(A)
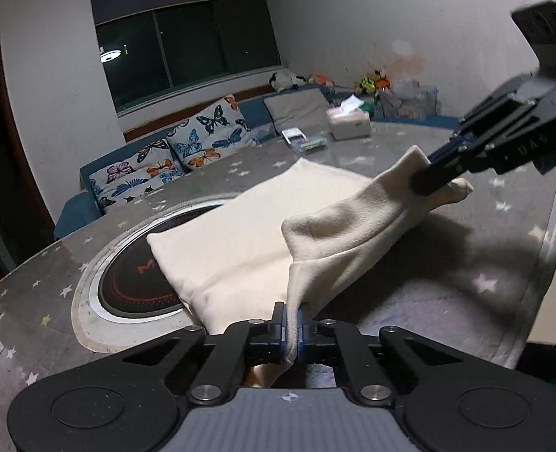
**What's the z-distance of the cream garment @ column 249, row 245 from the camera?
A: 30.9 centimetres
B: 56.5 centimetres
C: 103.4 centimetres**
A: 30.9 centimetres

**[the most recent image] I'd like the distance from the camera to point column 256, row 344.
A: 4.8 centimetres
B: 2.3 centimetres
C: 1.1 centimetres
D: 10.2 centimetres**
D: 10.2 centimetres

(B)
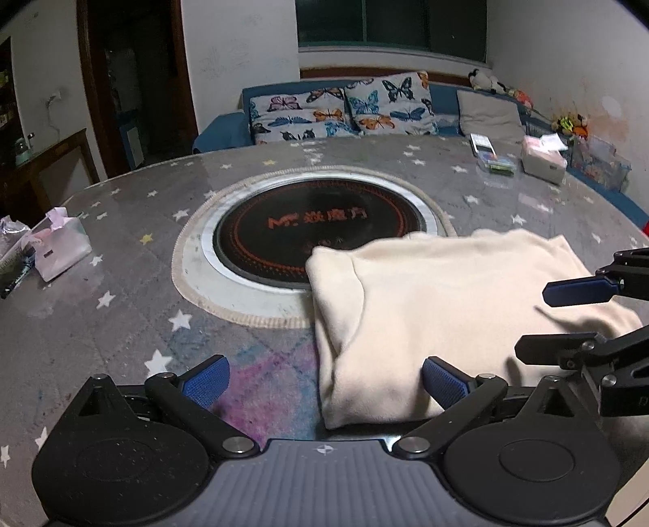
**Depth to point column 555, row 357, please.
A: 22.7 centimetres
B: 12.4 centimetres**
B: 12.4 centimetres

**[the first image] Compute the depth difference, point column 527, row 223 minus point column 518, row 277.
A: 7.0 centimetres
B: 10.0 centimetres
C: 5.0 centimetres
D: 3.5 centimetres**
C: 5.0 centimetres

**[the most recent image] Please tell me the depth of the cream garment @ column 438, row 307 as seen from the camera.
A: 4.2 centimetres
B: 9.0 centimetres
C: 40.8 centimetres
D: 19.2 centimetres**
D: 19.2 centimetres

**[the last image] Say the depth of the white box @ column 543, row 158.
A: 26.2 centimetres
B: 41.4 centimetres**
B: 41.4 centimetres

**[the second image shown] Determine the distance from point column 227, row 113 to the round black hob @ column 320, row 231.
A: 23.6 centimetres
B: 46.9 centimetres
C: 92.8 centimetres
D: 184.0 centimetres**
D: 184.0 centimetres

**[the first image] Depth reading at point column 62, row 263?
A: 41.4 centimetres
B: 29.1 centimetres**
A: 41.4 centimetres

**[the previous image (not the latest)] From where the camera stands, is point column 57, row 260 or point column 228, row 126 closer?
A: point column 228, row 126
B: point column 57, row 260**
B: point column 57, row 260

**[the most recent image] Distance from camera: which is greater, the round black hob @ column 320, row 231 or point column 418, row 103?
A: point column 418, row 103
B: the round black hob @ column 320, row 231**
A: point column 418, row 103

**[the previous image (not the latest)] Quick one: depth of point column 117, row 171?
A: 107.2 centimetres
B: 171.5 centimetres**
B: 171.5 centimetres

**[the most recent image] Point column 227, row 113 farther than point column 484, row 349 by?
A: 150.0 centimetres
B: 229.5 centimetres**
A: 150.0 centimetres

